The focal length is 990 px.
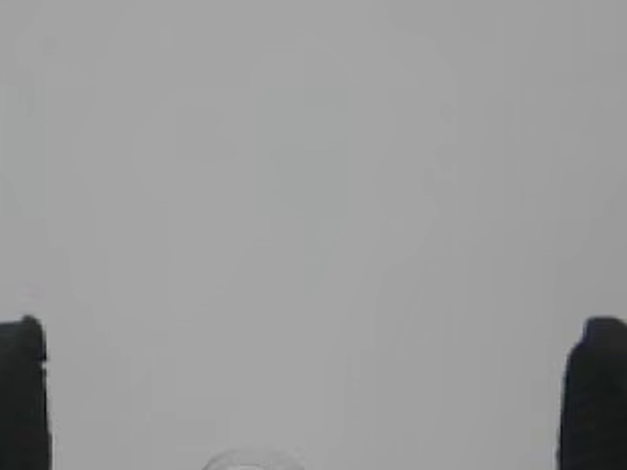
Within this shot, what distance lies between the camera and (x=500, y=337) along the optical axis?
0.475m

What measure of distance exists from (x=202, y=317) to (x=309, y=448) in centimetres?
8.7

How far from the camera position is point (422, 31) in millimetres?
428

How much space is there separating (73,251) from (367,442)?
0.568 ft

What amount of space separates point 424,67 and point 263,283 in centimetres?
13.0

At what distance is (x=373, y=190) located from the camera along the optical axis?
455 millimetres

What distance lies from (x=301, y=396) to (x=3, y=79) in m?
0.209

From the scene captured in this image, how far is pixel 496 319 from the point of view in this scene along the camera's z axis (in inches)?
18.57

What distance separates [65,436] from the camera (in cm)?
52.0

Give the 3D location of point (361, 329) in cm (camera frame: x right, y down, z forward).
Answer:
(2.3, 4.5, 48.1)

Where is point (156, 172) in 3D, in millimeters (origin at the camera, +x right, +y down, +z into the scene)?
(-74, -29, 464)

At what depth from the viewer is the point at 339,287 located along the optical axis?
0.474 meters

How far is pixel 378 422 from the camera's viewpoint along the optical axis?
19.62 inches

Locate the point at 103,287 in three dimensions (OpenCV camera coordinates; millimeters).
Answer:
(-103, 25, 489)

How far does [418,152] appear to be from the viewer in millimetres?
446

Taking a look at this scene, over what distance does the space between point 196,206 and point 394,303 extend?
0.343 feet

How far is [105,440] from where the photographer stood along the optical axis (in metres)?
0.519

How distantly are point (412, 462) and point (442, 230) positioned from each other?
124 mm
